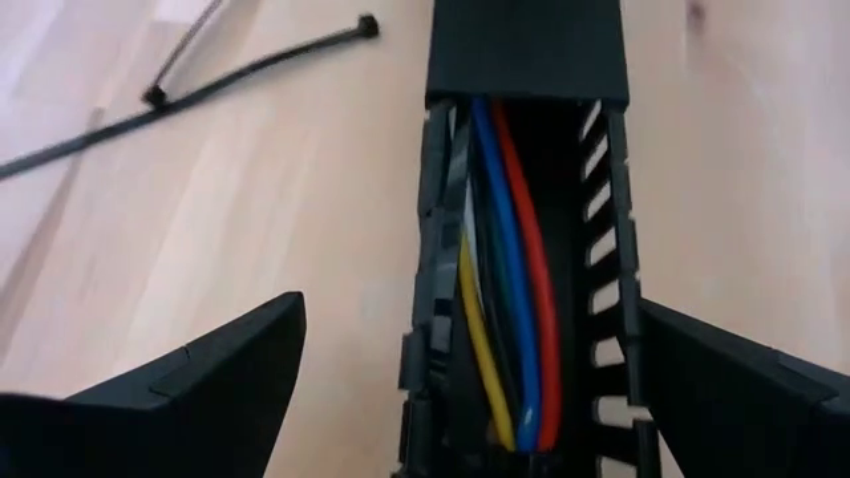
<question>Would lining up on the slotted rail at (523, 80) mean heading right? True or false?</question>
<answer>True.</answer>
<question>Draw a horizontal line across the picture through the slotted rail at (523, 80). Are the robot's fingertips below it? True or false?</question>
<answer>True.</answer>
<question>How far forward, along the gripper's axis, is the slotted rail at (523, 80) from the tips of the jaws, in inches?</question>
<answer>About 0.8 in.</answer>
